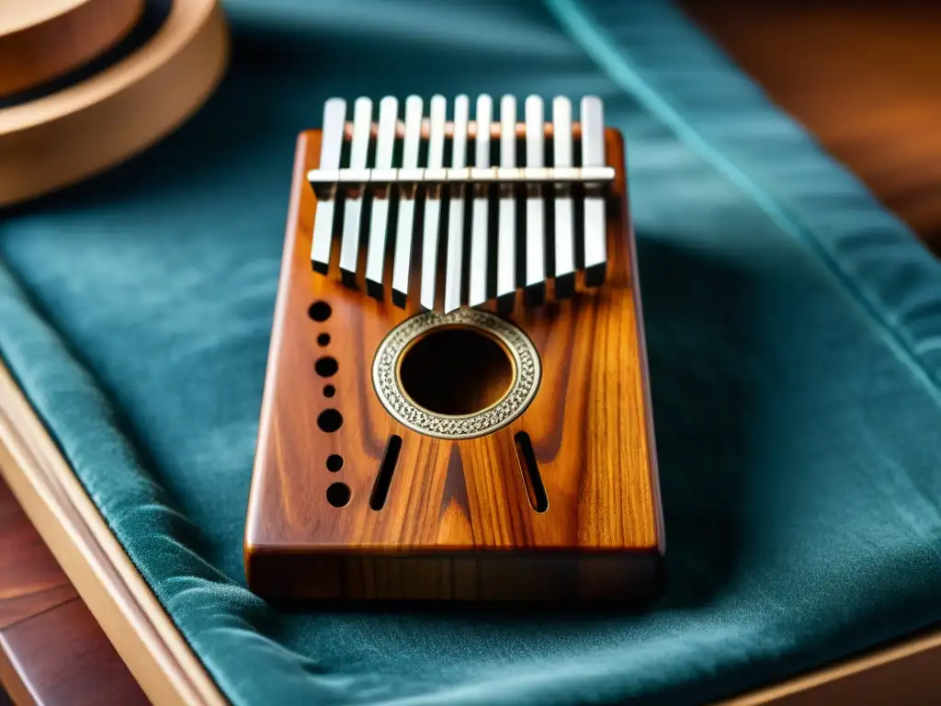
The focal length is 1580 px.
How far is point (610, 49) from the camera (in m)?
0.682
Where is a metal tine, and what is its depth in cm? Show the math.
Location: (456, 208)
Endpoints: (452, 310), (463, 95)
Size in pixels = sqrt((463 - 452)^2 + (310 - 95)^2) = 215 px
Real size ≈ 7.2 cm
Distance = focal length * real size / size in pixels = 1580 * 7.2 / 215 = 52.9 cm
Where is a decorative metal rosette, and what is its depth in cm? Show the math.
Location: (463, 422)
Endpoints: (373, 377), (540, 375)
Size in pixels = sqrt((540 - 373)^2 + (377 - 375)^2) = 167 px
Real size ≈ 5.3 cm
Distance = focal length * real size / size in pixels = 1580 * 5.3 / 167 = 50.1 cm
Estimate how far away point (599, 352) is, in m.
0.502
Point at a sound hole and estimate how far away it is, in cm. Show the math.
Location: (456, 370)
Endpoints: (399, 371), (512, 370)
Size in pixels = sqrt((512 - 399)^2 + (371 - 370)^2) = 113 px
Real size ≈ 3.7 cm
Distance = focal length * real size / size in pixels = 1580 * 3.7 / 113 = 51.7 cm
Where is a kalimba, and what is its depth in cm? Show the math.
Location: (456, 362)
Endpoints: (452, 596), (467, 99)
Size in pixels = sqrt((467 - 452)^2 + (596 - 99)^2) = 497 px
Real size ≈ 15.8 cm
Distance = focal length * real size / size in pixels = 1580 * 15.8 / 497 = 50.2 cm
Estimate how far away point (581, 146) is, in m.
0.550
